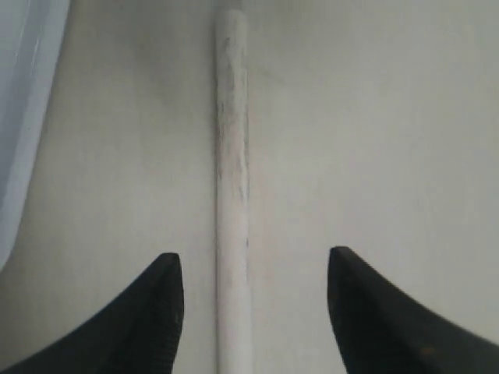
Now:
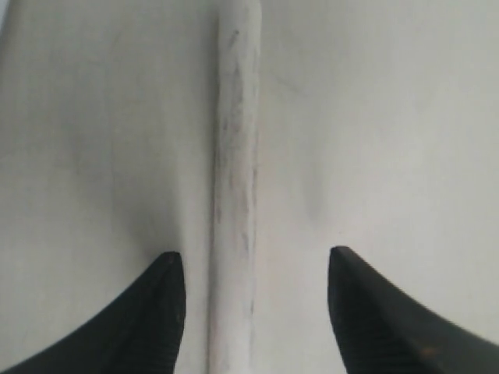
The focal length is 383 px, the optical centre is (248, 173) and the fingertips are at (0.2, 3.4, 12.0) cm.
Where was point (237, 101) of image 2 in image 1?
[230, 89]
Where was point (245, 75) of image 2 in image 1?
[235, 69]
